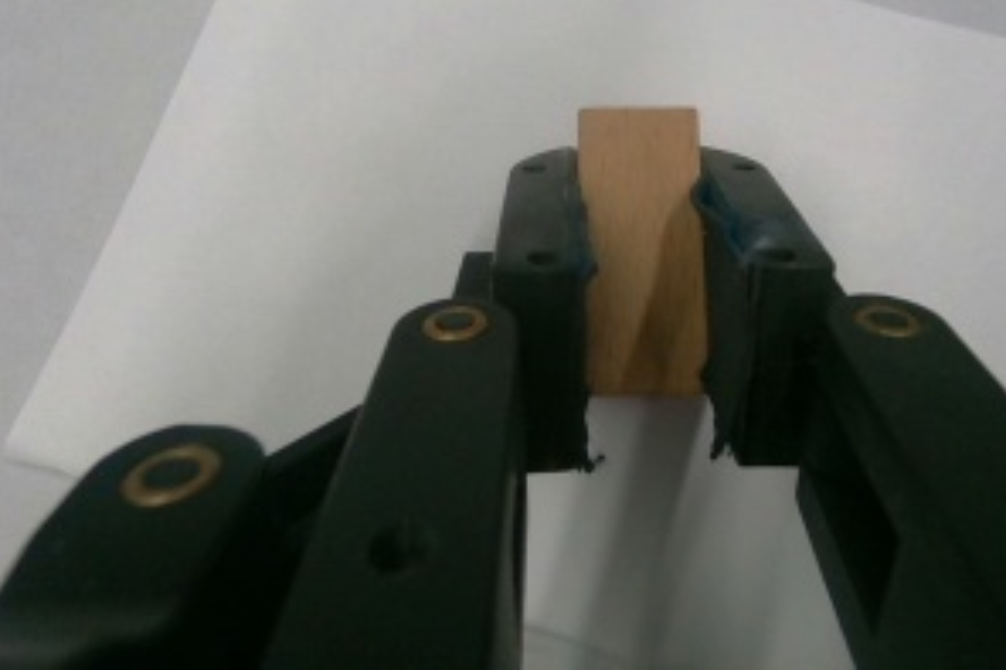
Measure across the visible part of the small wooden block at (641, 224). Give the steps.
True span: about 3.8 cm
Endpoints: (637, 105), (647, 391)
Span in the image = sqrt((647 - 637)^2 + (391 - 105)^2) = 286 px
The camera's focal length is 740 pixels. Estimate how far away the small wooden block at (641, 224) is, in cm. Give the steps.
Depth = focal length * true span / span in the image = 740 * 3.8 / 286 = 9.8 cm
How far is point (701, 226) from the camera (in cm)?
9.6
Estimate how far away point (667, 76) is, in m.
0.119
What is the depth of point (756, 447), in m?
0.086
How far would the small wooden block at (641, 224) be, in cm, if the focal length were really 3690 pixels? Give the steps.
Depth = focal length * true span / span in the image = 3690 * 3.8 / 286 = 49.0 cm
